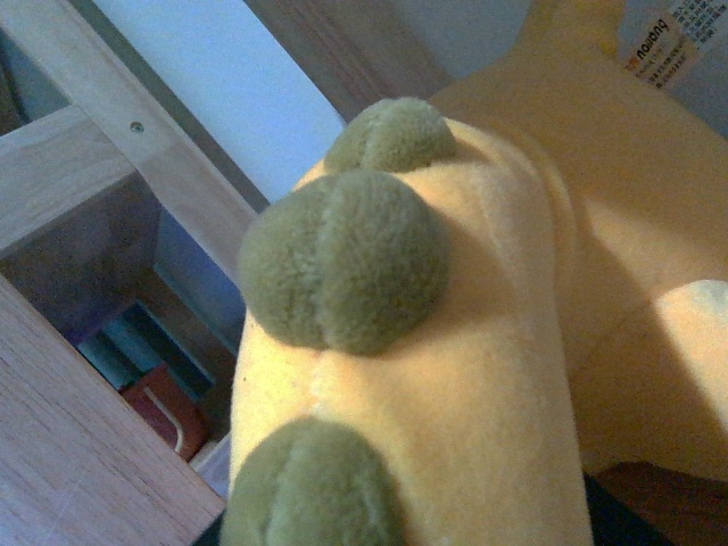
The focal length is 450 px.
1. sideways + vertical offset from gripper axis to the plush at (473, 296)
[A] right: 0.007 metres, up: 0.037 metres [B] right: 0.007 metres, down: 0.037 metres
A
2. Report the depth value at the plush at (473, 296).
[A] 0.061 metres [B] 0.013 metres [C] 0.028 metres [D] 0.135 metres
A
